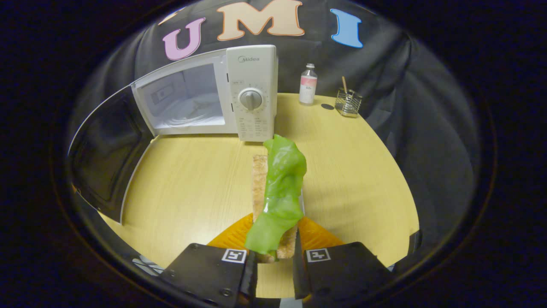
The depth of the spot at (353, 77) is 43.6 cm.
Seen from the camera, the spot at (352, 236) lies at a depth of 17.5 cm.
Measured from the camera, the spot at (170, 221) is 17.9 cm away.
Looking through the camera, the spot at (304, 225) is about 10.8 cm away.
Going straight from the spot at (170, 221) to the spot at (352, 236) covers 34.4 cm.
